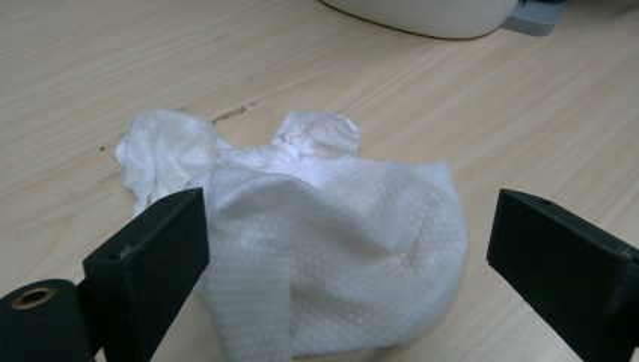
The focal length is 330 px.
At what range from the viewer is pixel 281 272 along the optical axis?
0.137 meters

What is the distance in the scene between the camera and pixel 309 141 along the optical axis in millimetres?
171

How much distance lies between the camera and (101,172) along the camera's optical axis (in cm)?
18.4

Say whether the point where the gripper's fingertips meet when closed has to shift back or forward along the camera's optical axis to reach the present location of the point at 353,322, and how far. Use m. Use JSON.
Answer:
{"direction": "forward", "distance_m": 0.020}

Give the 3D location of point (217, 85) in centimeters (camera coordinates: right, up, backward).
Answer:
(-6.9, 6.5, -22.3)

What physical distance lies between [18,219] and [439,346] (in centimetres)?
21.3

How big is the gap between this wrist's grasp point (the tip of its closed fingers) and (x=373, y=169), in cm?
6.4

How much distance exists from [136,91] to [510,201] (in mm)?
230

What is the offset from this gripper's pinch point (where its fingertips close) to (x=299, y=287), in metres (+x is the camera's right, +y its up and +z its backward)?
(-0.018, -0.037, -0.024)

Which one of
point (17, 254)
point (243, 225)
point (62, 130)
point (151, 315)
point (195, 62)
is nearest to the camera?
point (151, 315)

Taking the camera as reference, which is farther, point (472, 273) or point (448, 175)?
point (448, 175)

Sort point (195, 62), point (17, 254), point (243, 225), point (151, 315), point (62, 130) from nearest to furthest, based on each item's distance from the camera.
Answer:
point (151, 315) → point (243, 225) → point (17, 254) → point (62, 130) → point (195, 62)

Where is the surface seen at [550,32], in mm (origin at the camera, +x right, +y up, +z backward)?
(178, 115, -250)

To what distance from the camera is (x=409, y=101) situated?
21.1cm

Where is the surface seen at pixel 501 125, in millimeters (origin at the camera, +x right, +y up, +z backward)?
(110, 34, -198)

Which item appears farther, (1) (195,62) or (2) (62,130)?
(1) (195,62)

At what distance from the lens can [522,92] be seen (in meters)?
0.214

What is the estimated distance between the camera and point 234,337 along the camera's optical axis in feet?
0.410

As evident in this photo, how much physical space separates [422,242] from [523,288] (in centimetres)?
6.8

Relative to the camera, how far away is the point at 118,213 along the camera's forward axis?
0.169m

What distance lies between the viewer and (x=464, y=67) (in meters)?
0.230

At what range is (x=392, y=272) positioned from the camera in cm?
14.7

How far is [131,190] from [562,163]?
238 mm

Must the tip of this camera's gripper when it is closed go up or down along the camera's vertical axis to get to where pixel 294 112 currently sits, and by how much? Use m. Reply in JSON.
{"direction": "up", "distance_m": 0.045}

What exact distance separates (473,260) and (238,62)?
0.198 meters

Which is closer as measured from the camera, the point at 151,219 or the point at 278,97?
the point at 151,219

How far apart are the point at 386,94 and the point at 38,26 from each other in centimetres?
29.2
